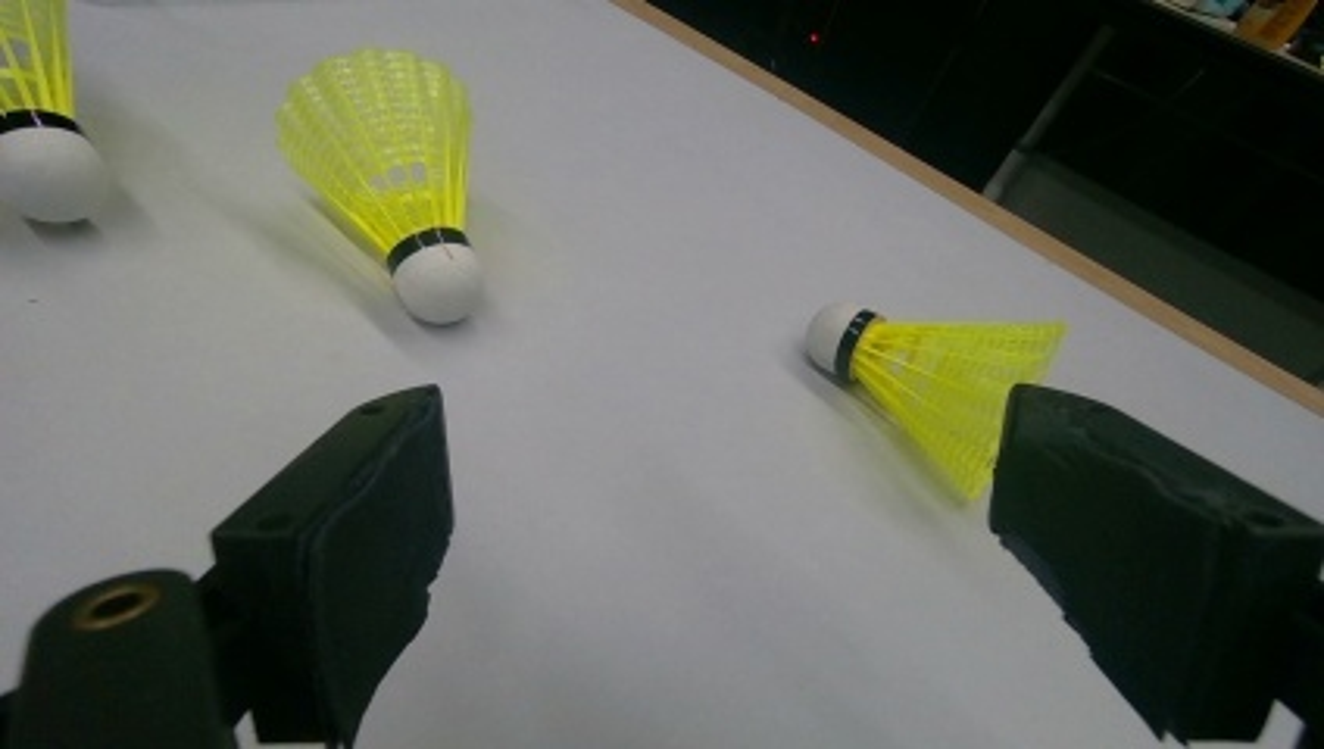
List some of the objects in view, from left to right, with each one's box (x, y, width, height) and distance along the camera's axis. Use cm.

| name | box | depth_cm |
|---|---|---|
| yellow badminton shuttlecock | [275, 47, 206, 278] | 21.0 |
| yellow badminton shuttlecock | [806, 303, 259, 196] | 21.5 |

